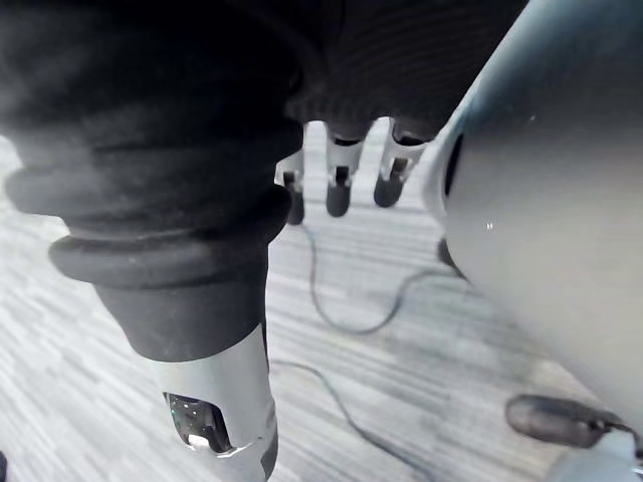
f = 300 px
What's the distance to the spot at (585, 169) from the camera position, in centimetres? A rough figure will do. Use a full sentence. Answer: Looking through the camera, the spot at (585, 169) is about 10 centimeters away.
Measure how much further back the spot at (427, 313) is relative to the spot at (154, 89). Measure in centimetres. A rough figure will do. Use a full sentence. Answer: From the viewpoint, the spot at (427, 313) is farther than the spot at (154, 89) by approximately 56 centimeters.
I'd like the distance from the camera to the spot at (576, 263). Measure in centimetres. A rough figure will do. Use a full sentence. Answer: The picture puts the spot at (576, 263) at a depth of 11 centimeters.
Figure out whether the spot at (624, 344) or the spot at (380, 314) is nearer the camera. Use a full sentence. Answer: For the spot at (380, 314) versus the spot at (624, 344), closer to the camera is the spot at (624, 344).
Depth of the spot at (220, 423) from the viewer, in centimetres? A rough figure will do. Use a full sentence. Answer: The spot at (220, 423) lies at roughly 8 centimeters from the camera.
